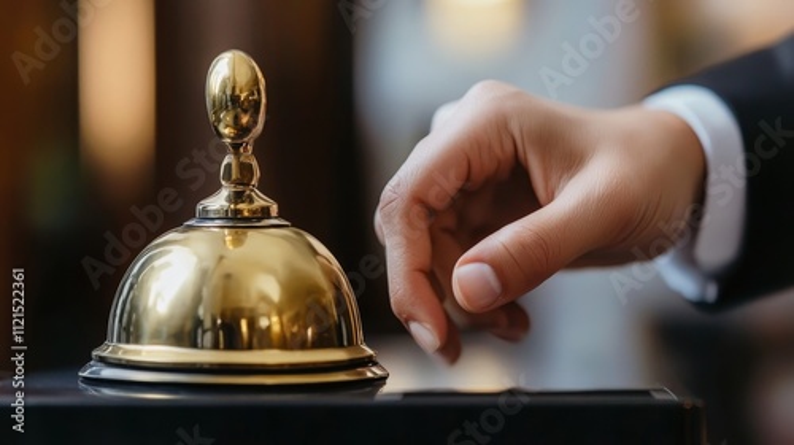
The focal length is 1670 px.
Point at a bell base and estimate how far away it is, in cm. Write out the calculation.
Position in the image: (234, 377)
Endpoints: (78, 374), (386, 377)
Apparent size = √((386 - 78)² + (377 - 374)²) = 308 px
True size ≈ 9.3 cm
Depth = focal length · true size / apparent size = 1670 · 9.3 / 308 = 50.4 cm
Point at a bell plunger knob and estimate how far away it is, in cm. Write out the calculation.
Position in the image: (238, 140)
Endpoints: (234, 50), (238, 220)
Apparent size = √((238 - 234)² + (220 - 50)²) = 170 px
True size ≈ 5.4 cm
Depth = focal length · true size / apparent size = 1670 · 5.4 / 170 = 53.0 cm
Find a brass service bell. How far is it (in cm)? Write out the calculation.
Position in the image: (235, 280)
Endpoints: (232, 382), (242, 54)
Apparent size = √((242 - 232)² + (382 - 54)²) = 328 px
True size ≈ 10.1 cm
Depth = focal length · true size / apparent size = 1670 · 10.1 / 328 = 51.4 cm
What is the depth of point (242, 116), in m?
0.53
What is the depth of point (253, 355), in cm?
50.1
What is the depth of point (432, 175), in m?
0.72
